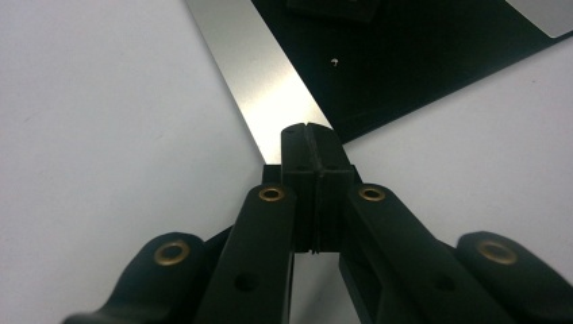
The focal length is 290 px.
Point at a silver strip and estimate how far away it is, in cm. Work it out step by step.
Location: (262, 88)
Edge pixels: (227, 84), (284, 55)
Size in pixels = √((284 − 227)² + (84 − 55)²) = 64 px
True size ≈ 2.8 cm
Distance from the camera = focal length × true size ÷ size in pixels = 290 × 2.8 ÷ 64 = 12.7 cm
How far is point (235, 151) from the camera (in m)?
0.116
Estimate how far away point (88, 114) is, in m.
0.128
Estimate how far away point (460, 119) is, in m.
0.116
